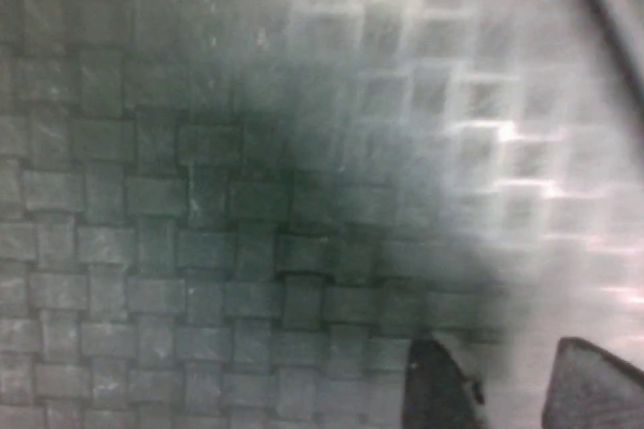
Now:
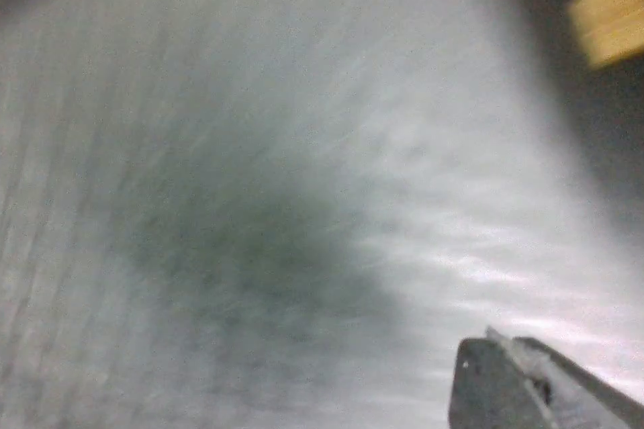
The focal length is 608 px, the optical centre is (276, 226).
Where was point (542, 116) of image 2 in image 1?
out of view
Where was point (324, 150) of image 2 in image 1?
out of view
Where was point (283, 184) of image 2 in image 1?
out of view
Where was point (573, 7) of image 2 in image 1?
out of view
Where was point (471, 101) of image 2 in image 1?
out of view
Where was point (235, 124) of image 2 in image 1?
out of view
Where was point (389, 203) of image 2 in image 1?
out of view
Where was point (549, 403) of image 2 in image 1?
on the gripper
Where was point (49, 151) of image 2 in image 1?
out of view
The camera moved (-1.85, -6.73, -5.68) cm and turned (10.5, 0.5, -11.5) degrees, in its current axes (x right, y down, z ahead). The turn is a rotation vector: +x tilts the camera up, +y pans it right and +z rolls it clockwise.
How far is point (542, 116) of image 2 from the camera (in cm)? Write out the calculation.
Match in image 1: out of view, so can't triangulate
Estimated depth ≈ 18.3 cm
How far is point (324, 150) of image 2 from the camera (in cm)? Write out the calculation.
Match in image 1: out of view, so can't triangulate
Estimated depth ≈ 18.5 cm
